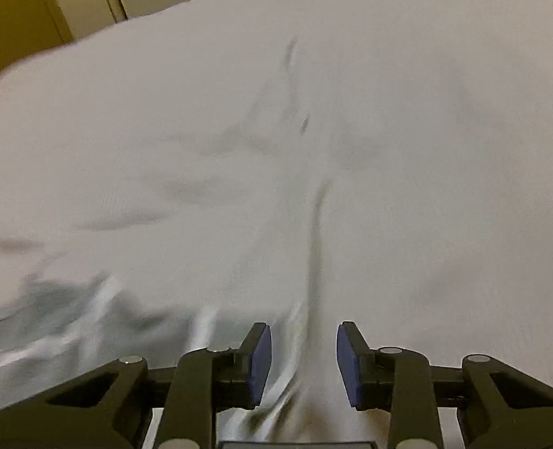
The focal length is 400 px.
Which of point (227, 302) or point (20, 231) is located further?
point (20, 231)

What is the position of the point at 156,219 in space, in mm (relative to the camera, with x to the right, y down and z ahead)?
(-75, -3, 244)

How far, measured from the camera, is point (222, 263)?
20.5 centimetres

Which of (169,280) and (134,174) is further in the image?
(134,174)

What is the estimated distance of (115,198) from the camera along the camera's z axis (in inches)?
10.67

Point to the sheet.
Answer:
[463,145]

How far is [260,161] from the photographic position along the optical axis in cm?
25.4

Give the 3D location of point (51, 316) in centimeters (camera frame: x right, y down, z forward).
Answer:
(-13.2, 5.2, 20.6)

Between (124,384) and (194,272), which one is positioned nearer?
(124,384)

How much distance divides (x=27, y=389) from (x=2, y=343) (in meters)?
0.048

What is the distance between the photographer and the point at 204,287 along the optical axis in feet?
0.641

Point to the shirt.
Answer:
[34, 313]

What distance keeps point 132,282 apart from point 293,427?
117 millimetres

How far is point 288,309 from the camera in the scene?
17.5 centimetres

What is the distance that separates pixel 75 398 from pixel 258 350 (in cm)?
5.0

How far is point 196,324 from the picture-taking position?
0.181 meters

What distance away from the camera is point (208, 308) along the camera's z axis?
0.186 meters

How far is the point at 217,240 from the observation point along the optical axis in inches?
8.54

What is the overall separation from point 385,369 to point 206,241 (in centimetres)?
14.5
